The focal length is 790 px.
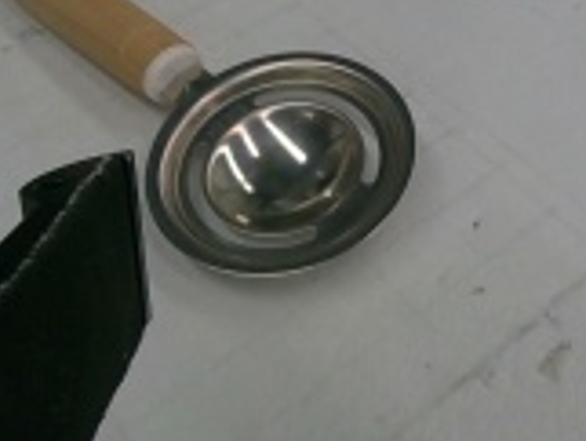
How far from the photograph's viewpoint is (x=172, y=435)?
18.0cm

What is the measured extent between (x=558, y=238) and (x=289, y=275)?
0.070 metres

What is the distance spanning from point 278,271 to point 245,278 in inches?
0.47

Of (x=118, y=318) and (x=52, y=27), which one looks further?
(x=52, y=27)

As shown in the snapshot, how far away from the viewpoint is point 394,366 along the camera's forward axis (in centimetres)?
18.4

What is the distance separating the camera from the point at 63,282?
82 millimetres

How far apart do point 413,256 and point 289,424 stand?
0.174 feet

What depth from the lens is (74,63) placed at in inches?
10.20

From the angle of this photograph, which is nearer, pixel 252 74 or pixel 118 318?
pixel 118 318

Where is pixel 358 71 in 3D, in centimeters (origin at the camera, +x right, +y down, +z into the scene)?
(1.9, -4.3, 22.6)

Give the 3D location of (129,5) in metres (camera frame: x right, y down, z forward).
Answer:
(-0.051, -0.067, 0.248)

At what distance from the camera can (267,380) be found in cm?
18.5

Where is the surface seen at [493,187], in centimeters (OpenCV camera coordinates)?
(5.5, -0.9, 21.3)

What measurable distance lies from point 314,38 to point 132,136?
0.220ft

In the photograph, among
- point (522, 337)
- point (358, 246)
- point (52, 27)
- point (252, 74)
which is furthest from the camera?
point (52, 27)

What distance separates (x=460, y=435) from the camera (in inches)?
6.77

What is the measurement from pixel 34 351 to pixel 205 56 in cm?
19.1

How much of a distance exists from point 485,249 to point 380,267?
1.08 inches

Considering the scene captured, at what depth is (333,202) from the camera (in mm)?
204

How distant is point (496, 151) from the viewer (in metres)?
0.220

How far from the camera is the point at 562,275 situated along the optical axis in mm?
194

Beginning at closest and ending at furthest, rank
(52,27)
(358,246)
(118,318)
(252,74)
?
(118,318) < (358,246) < (252,74) < (52,27)
